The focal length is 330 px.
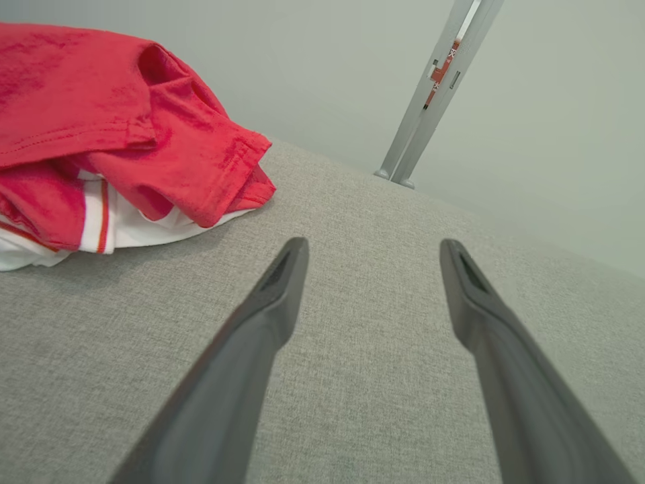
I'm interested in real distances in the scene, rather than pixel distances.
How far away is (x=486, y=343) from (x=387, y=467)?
0.148 metres

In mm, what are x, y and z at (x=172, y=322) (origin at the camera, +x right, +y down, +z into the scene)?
(-88, 47, 206)

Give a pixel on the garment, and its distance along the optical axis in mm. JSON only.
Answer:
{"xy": [67, 121], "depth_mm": 200}

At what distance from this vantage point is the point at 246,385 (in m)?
0.069

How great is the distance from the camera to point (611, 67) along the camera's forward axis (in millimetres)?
575

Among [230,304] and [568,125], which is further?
[568,125]

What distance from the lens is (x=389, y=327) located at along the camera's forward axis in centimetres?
24.2

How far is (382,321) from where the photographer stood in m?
0.245

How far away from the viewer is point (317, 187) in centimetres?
36.1

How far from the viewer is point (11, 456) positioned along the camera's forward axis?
149 mm

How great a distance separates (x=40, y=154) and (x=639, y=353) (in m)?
0.530

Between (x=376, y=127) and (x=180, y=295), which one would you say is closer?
(x=180, y=295)

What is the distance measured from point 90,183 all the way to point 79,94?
54 millimetres

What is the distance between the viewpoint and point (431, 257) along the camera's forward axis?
32.1cm

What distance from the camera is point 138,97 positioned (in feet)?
0.727

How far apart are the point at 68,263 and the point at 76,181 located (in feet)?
0.168

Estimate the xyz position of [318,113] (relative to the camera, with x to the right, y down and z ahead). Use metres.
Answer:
(-0.008, -0.281, 0.716)

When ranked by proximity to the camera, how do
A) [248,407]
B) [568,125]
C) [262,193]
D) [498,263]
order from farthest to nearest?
[568,125]
[498,263]
[262,193]
[248,407]
